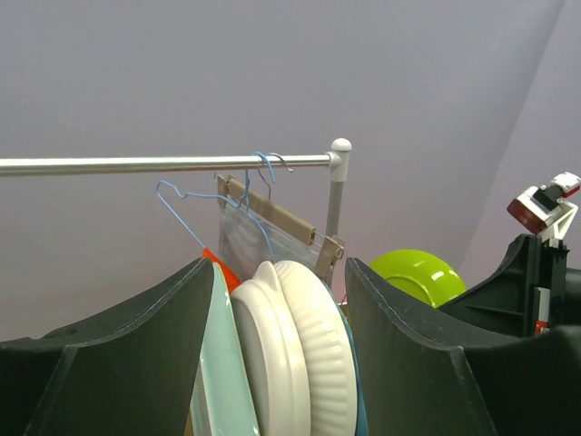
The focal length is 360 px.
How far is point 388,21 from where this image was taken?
672mm

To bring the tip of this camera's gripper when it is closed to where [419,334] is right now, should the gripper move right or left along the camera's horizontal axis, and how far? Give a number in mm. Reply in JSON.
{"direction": "right", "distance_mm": 32}

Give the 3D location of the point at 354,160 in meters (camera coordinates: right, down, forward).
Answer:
(0.137, -0.138, 0.791)

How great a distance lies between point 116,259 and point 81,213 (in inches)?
4.74

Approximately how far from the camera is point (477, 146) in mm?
866

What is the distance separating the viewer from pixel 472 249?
100.2cm

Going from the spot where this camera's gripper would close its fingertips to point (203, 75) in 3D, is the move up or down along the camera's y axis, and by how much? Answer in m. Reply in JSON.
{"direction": "up", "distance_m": 0.278}

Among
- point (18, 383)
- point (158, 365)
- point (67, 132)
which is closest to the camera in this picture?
point (18, 383)

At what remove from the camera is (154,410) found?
0.088 meters

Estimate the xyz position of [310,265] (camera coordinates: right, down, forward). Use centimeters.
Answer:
(2.5, 6.0, 49.3)

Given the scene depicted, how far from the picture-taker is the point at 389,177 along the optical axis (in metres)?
0.838

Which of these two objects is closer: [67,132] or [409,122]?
[67,132]

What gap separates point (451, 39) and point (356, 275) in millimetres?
777

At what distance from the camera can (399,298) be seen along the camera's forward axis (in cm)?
9.9

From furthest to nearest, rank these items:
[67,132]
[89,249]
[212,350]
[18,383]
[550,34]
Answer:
[550,34], [89,249], [67,132], [212,350], [18,383]

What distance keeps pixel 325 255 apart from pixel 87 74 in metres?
0.484

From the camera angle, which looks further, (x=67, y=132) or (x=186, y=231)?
(x=186, y=231)

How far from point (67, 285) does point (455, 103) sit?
36.58 inches

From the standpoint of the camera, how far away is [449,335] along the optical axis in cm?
7.1

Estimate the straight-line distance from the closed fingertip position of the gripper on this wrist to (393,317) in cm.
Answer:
7.1

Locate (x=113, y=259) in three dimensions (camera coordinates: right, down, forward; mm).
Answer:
(-376, 77, 738)

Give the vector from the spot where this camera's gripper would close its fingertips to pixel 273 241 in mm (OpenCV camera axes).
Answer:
(-23, 9, 387)

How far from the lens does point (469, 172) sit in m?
0.898

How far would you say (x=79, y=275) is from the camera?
2.403ft

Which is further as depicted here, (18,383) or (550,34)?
(550,34)

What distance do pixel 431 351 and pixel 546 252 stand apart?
0.331m

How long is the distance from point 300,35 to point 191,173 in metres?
0.327
